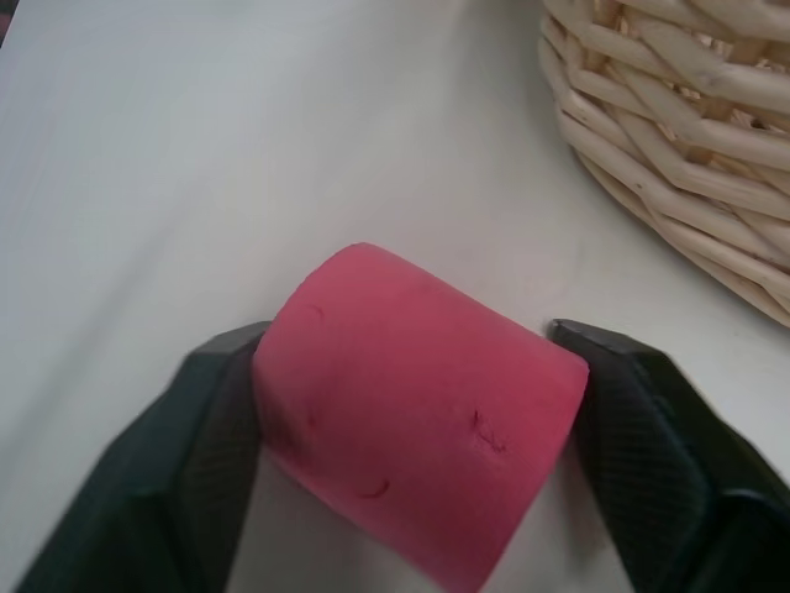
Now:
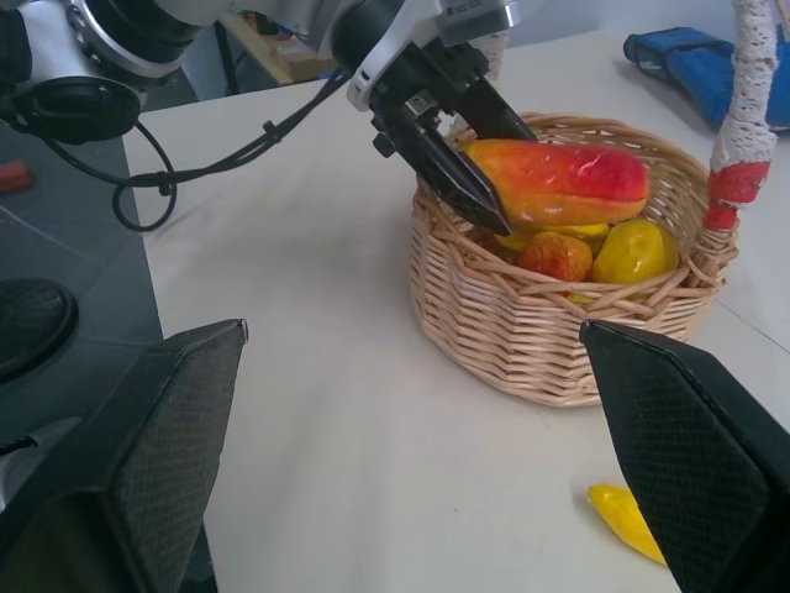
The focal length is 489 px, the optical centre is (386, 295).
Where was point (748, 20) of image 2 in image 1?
out of view
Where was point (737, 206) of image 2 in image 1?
out of view
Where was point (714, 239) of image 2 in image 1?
out of view
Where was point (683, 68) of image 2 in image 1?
out of view
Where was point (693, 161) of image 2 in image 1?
out of view
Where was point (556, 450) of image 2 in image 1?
out of view
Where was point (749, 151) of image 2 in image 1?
out of view
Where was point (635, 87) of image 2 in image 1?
out of view
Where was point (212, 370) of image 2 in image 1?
on the gripper
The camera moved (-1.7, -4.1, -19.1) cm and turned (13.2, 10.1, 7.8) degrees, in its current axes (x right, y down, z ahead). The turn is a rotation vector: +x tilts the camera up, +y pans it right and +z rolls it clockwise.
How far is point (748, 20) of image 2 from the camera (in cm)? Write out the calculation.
Same point in image 1: out of view, so can't triangulate
Depth by eye ~ 19.6 cm
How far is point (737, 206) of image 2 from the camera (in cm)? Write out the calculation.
Same point in image 1: out of view, so can't triangulate
Depth by eye ~ 23.2 cm
